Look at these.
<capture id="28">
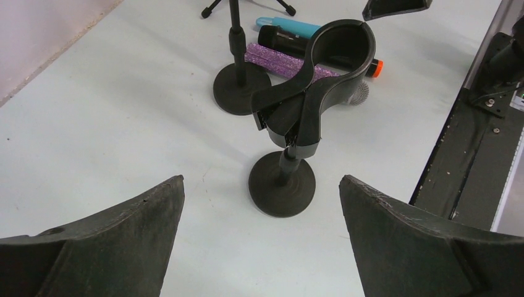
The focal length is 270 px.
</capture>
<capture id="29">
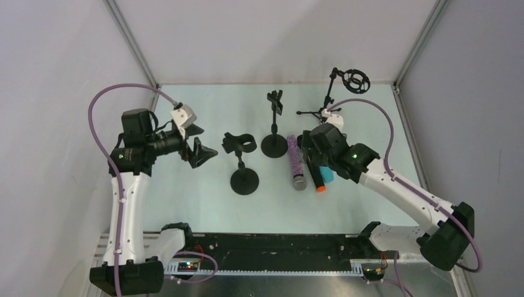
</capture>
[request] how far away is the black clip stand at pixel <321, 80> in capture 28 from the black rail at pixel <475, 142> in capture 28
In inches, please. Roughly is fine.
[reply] ~18 in.
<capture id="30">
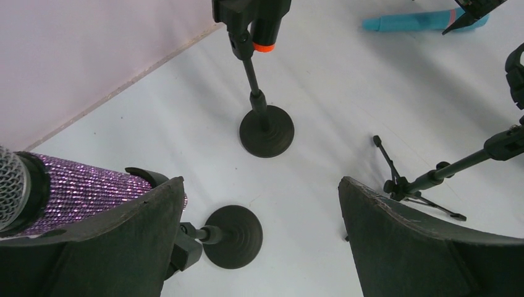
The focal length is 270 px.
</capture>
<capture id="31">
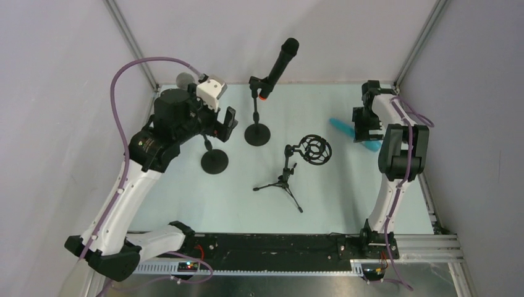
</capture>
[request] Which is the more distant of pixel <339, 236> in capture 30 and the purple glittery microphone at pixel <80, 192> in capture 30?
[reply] Pixel <339, 236> in capture 30.
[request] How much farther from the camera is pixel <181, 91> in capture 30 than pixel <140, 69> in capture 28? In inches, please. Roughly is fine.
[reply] 3 in.
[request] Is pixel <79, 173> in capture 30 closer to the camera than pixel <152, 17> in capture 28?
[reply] Yes.
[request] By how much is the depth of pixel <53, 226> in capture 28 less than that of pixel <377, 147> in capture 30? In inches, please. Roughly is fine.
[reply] 3 in.
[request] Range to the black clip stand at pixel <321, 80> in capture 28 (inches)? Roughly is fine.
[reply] ~7 in.
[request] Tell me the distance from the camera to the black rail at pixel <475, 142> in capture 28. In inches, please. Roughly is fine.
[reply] ~19 in.
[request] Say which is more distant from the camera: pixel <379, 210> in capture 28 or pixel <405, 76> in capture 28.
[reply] Pixel <405, 76> in capture 28.
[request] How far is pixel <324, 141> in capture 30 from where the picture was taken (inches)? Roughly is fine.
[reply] ~20 in.
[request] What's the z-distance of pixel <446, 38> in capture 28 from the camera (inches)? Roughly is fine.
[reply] ~22 in.
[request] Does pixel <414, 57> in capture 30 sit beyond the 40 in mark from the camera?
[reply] No.
